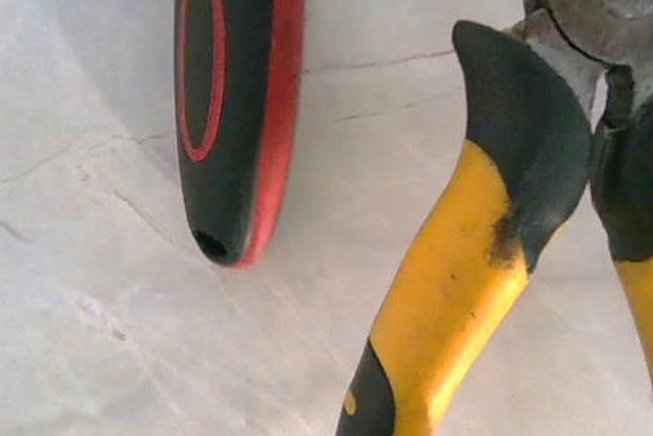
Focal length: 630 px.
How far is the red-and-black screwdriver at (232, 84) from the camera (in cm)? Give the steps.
Physical span ≈ 2.0 cm
Endpoints: (174, 83), (298, 86)
Apparent span = √((298 − 174)² + (86 − 83)²) = 124 px
Depth = focal length × physical span / apparent span = 630 × 2.0 / 124 = 10.2 cm
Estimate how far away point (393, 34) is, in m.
0.11
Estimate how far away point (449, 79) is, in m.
0.11
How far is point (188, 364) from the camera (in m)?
0.12
